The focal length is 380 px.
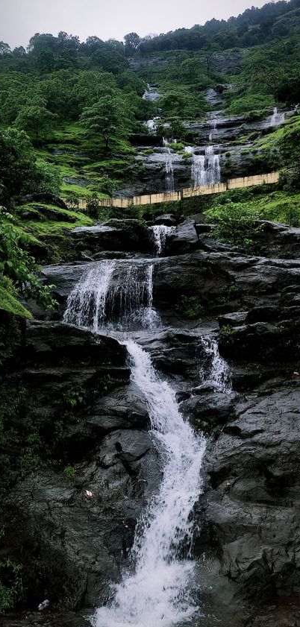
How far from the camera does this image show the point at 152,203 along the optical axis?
104ft

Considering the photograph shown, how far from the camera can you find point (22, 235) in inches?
236

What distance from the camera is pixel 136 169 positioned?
123 ft

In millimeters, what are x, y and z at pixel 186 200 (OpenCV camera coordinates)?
(2979, -9163, 30911)

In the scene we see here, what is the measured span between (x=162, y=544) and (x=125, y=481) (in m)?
1.32

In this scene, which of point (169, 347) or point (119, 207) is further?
point (119, 207)

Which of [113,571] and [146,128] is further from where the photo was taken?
[146,128]

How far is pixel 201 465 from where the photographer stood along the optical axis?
7850 mm

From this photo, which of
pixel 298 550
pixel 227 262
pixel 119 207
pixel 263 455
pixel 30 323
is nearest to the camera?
pixel 298 550

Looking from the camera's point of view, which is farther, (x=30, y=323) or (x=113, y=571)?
(x=30, y=323)

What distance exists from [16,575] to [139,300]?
10.7 meters

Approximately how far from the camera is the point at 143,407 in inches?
349

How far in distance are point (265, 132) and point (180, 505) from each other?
45129 mm

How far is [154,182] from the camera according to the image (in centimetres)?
3683

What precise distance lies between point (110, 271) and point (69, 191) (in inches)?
672

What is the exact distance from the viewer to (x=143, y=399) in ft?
30.1

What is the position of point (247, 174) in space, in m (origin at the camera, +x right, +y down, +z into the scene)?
(8.56, -12.20, 33.74)

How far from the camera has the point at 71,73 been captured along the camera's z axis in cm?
6068

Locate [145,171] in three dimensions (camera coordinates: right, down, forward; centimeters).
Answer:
(-42, -1391, 3753)

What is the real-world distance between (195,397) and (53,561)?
4.87 meters

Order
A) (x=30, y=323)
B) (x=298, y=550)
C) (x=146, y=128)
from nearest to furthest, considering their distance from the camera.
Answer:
1. (x=298, y=550)
2. (x=30, y=323)
3. (x=146, y=128)

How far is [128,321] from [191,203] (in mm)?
18692

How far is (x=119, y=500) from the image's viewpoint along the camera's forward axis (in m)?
7.05
